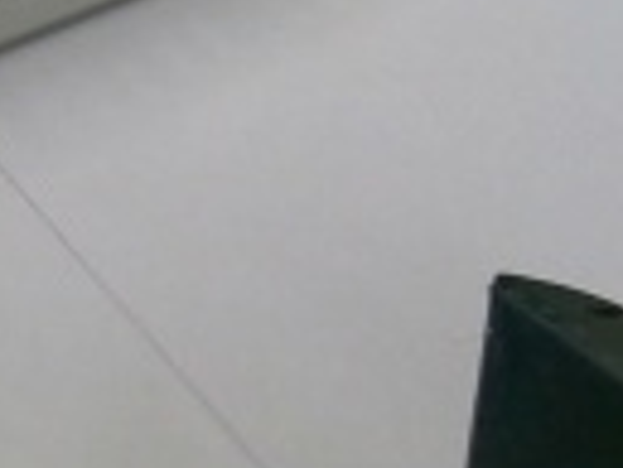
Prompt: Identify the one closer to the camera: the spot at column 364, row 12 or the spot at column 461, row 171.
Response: That's the spot at column 461, row 171.

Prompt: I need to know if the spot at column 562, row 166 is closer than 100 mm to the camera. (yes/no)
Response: no

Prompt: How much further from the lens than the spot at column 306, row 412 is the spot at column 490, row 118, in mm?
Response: Close to 80 mm.

